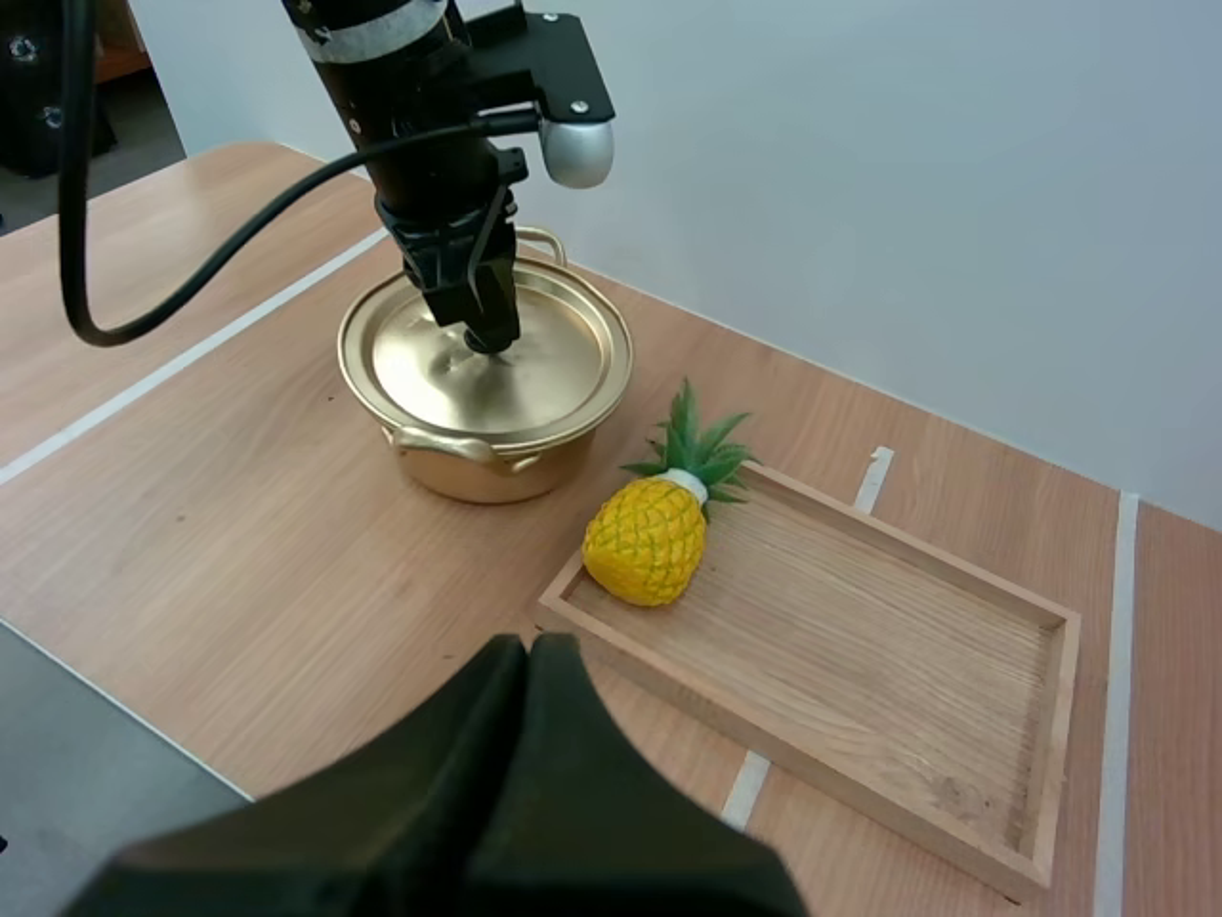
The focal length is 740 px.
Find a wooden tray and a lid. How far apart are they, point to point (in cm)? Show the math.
Wooden tray: pixel (863, 658), depth: about 39.8 cm
Lid: pixel (531, 396), depth: about 41.4 cm
Gap across the image: about 23.0 cm
Depth gap = 41.4 - 39.8 = 1.6 cm
Total distance = sqrt(gap across the image^2 + depth gap^2) = sqrt(23.0^2 + 1.6^2) = 23.1 cm
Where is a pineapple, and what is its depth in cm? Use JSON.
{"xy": [642, 545], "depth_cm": 36.5}
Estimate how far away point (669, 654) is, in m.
0.39
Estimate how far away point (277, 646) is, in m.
0.38
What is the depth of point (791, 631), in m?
0.40
